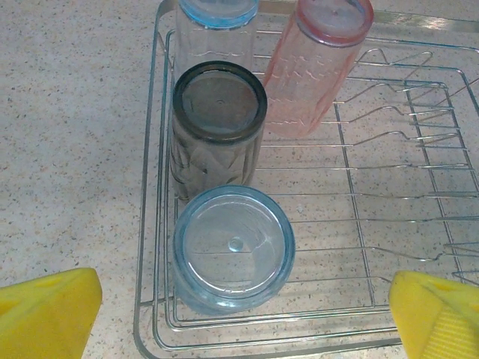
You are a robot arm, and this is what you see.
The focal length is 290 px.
Q: Which is safer from a crop that removes the top part of the photo, the pale blue cup located at (234, 246) or the grey cup located at (219, 123)?
A. the pale blue cup B. the grey cup
A: A.
Q: Suppose the pink cup located at (318, 67) is pushed on its right side, camera view. Does it slide toward the blue-rimmed cup located at (217, 15)?
A. no B. yes
A: B.
Q: Does a tool sliding straight from the pale blue cup located at (234, 246) to the pink cup located at (318, 67) move toward the image's right edge?
A. no B. yes
A: B.
Q: With y measured downward from the top of the image, whose center has the lower y number, the pink cup located at (318, 67) or the grey cup located at (219, 123)?
A. the grey cup B. the pink cup
A: B.
